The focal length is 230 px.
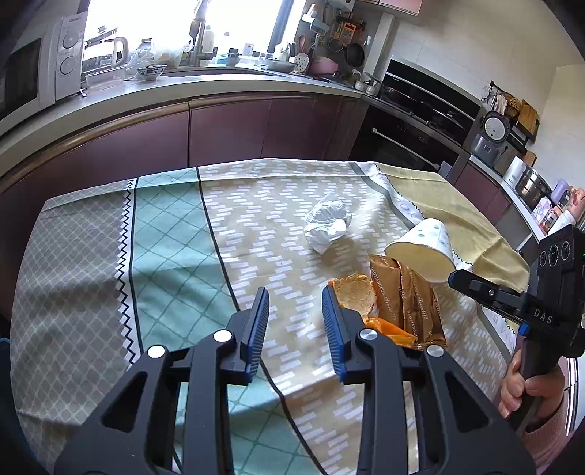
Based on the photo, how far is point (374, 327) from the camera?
16.1 cm

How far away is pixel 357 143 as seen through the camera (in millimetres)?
1569

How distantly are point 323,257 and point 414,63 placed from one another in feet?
7.078

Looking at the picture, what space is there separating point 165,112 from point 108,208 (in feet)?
1.116

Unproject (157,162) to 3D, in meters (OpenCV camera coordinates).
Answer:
(-0.342, -0.181, 0.459)

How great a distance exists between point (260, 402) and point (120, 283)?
141 mm

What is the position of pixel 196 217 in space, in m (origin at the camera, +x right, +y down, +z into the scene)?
(-0.105, -0.020, 0.219)

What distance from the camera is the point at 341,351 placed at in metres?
0.073

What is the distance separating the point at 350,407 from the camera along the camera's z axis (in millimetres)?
125

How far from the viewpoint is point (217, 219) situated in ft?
0.742

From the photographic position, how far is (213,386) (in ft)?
0.173

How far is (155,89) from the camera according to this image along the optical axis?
336 mm

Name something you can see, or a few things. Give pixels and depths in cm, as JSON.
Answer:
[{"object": "tablecloth", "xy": [255, 204], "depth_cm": 26.0}]

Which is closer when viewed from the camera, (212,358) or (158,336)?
(212,358)

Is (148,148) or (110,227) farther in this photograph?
(148,148)

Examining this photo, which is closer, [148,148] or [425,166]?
[148,148]

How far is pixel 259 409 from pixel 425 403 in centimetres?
10.6

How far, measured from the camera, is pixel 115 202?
19.6cm
